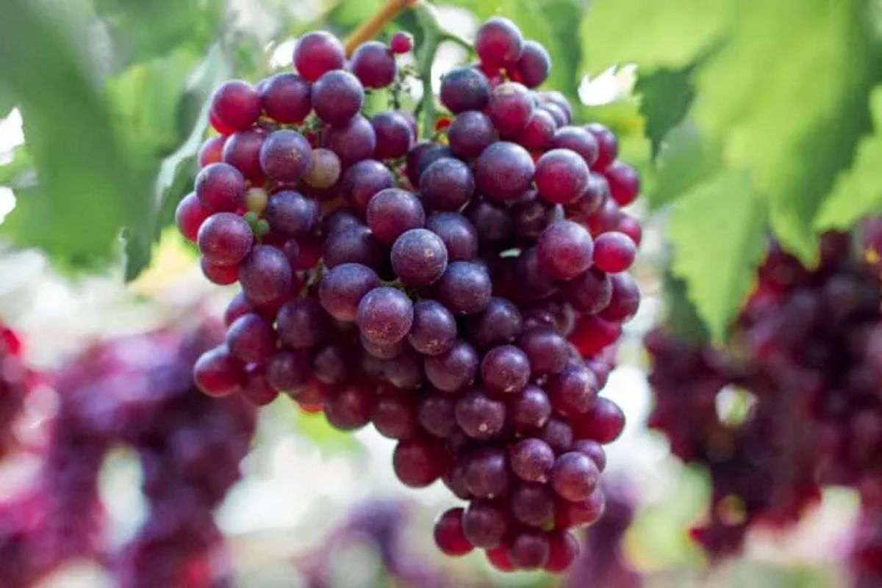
Say the depth of the purple grape seen at (353, 247). Measure in inches. Digits only.
19.4
From this photo, how wide is the ripe grape seen at (503, 171) (inches)? Digits only.
0.7
Let me know the depth of the green leaf seen at (175, 169). Measure in inches. Digits only.
21.5
